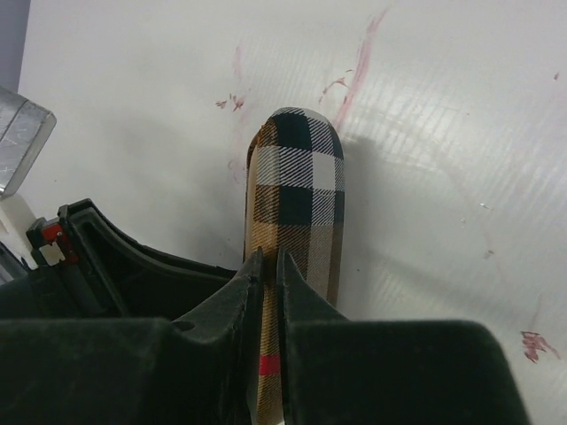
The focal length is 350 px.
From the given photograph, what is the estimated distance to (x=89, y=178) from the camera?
13.69 inches

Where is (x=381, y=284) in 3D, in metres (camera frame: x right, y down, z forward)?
(0.057, 0.042, 0.209)

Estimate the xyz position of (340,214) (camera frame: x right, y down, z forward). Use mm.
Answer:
(27, 0, 174)

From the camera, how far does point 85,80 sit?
1.112 feet

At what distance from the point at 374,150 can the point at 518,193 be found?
77 mm

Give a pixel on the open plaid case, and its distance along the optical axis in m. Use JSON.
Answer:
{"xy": [297, 186], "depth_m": 0.154}

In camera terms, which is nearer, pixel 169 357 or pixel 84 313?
pixel 169 357

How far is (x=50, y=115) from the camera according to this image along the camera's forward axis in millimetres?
147

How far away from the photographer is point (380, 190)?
0.204m

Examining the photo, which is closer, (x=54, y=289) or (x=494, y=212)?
(x=54, y=289)

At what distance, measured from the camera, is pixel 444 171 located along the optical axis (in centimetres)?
18.6

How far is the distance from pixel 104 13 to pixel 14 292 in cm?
27.6

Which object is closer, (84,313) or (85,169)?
(84,313)

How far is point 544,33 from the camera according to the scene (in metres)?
0.160

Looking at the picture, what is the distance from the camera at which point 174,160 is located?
0.285 metres

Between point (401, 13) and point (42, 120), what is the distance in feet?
0.613

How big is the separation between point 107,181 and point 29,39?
0.209 meters

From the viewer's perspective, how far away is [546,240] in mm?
166
